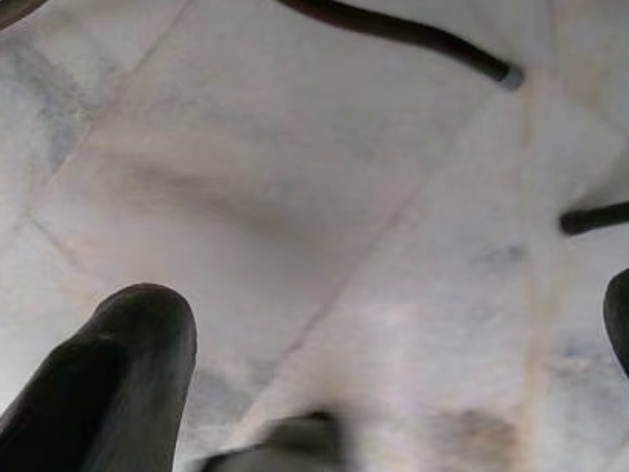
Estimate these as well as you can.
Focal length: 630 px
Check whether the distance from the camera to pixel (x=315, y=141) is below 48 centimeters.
no
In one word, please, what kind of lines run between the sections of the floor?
Seams
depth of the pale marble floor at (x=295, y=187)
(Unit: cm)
64.3
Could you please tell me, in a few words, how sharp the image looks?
Soft and somewhat blurry
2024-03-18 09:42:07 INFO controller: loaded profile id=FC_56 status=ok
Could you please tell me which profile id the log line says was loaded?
The log line says the loaded profile id was FC_56.
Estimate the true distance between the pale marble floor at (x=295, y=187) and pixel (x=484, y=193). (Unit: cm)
19.2
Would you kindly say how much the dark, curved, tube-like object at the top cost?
I'm afraid the photo can't tell me what it cost.
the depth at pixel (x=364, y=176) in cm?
64.0
